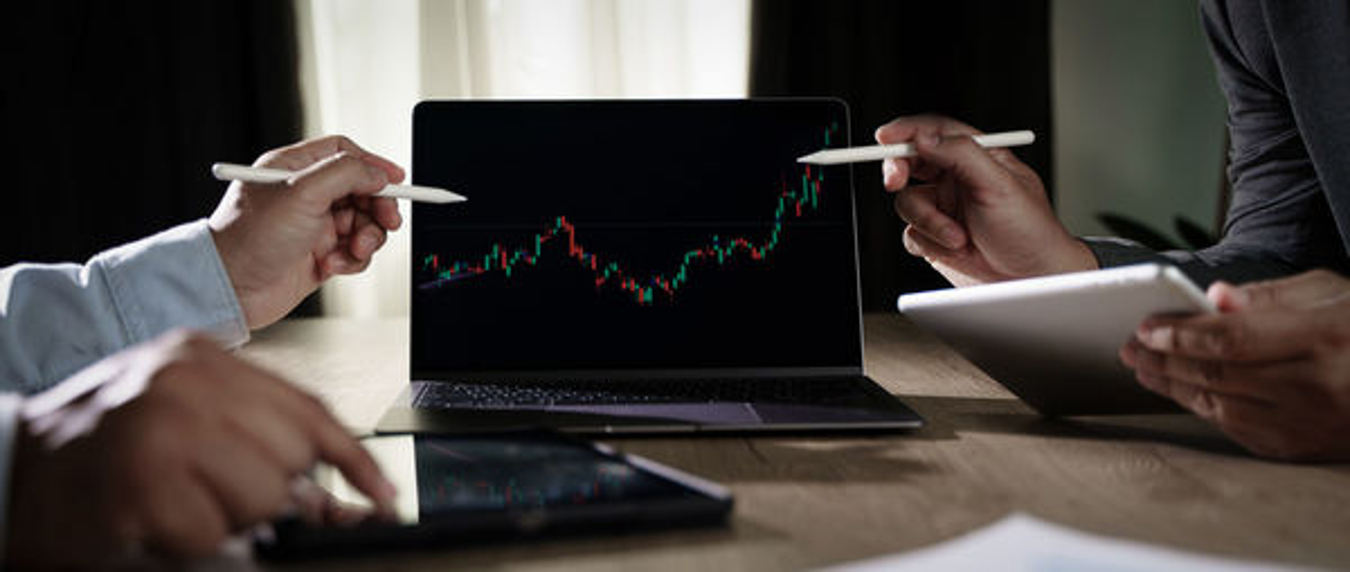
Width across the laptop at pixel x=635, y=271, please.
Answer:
about 30.9 centimetres
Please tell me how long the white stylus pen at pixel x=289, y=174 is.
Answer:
about 16.8 centimetres
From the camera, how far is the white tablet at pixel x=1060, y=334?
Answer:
about 79.2 centimetres
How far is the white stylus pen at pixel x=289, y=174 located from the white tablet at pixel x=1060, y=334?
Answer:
about 50.9 centimetres
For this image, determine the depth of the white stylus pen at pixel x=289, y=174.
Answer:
about 97.1 centimetres
